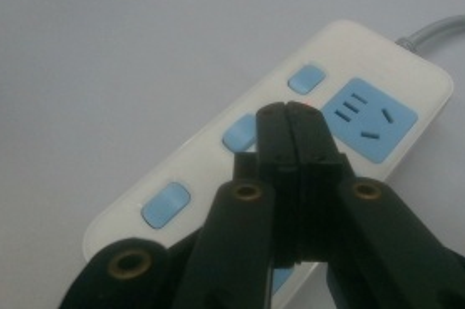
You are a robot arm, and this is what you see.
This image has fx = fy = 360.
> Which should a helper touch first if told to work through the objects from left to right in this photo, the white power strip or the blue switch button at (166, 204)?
the blue switch button
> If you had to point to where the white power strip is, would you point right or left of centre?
right
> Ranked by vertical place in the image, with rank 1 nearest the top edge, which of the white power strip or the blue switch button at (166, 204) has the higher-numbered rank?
the blue switch button
